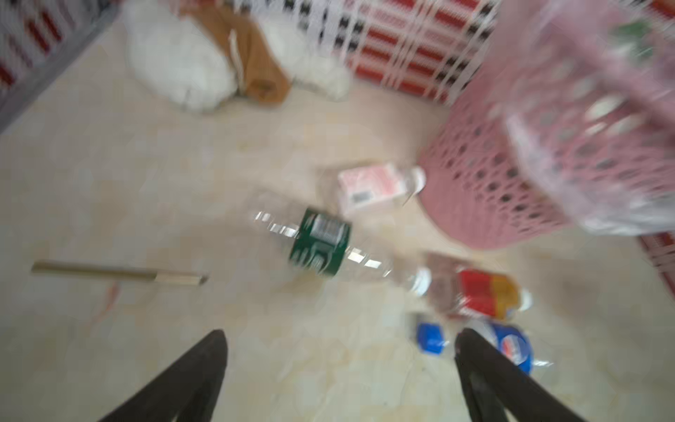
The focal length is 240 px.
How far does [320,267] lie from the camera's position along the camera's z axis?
0.842ft

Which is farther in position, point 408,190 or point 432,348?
point 408,190

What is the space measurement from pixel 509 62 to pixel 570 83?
0.184 feet

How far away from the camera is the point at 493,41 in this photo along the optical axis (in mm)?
254

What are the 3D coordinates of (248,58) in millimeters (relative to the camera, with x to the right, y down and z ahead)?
(-122, -185, 312)

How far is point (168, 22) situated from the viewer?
280 millimetres

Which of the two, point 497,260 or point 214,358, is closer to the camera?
point 214,358

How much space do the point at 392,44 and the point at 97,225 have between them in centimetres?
56.7

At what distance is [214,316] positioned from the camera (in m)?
0.241

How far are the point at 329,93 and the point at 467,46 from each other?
32.8 cm

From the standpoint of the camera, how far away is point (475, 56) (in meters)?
0.527

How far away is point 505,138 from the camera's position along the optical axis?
0.804ft

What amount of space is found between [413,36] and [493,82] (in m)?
0.330

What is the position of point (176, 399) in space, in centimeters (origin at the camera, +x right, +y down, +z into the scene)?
(-4.7, 5.1, 6.8)

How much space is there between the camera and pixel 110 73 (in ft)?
1.111

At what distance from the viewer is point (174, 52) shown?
0.902ft

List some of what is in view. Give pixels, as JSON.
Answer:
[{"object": "clear green-labelled bottle", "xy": [321, 241]}]

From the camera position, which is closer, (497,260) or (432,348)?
(432,348)
